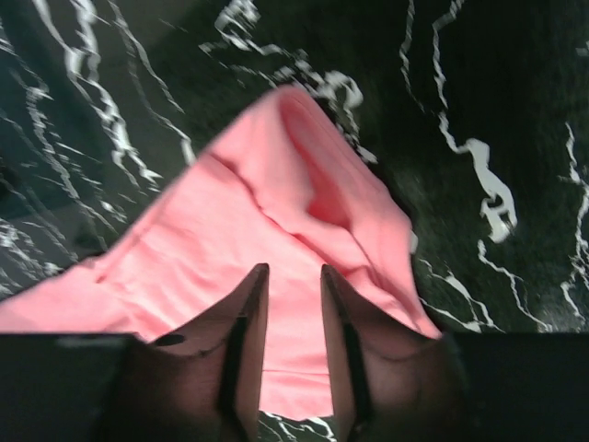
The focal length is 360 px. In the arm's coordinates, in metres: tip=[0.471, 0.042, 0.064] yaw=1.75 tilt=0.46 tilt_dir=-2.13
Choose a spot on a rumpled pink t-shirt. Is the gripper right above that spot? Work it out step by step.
Rumpled pink t-shirt: pixel (276, 203)
Going straight down, the gripper lands at: (322, 222)
Error right in the picture ≈ -0.024 m
Error up in the picture ≈ 0.007 m
Picture right, in the arm's axes = (cos(yaw), sin(yaw)) = (cos(1.75), sin(1.75)) = (-0.178, 0.984)
Picture up, in the arm's axes = (-sin(yaw), cos(yaw)) = (-0.984, -0.178)
Move = error right × picture right + error up × picture up = -0.024 × (-0.178, 0.984) + 0.007 × (-0.984, -0.178) = (-0.003, -0.025) m
New position = tip + move = (0.471, 0.042) + (-0.003, -0.025) = (0.468, 0.017) m
Distance to move = √((-0.003)² + (-0.025)²) = 0.025 m
Lined up (within 0.02 m)? 0.025 ≥ 0.02, so no
